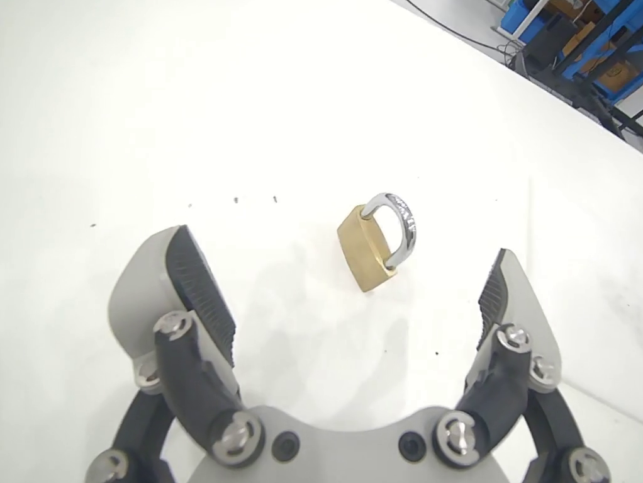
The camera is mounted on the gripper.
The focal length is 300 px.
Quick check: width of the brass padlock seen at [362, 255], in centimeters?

4.0

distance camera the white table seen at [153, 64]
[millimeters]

199

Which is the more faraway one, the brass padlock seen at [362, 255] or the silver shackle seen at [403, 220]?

brass padlock

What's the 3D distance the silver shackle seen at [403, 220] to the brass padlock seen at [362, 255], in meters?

0.041

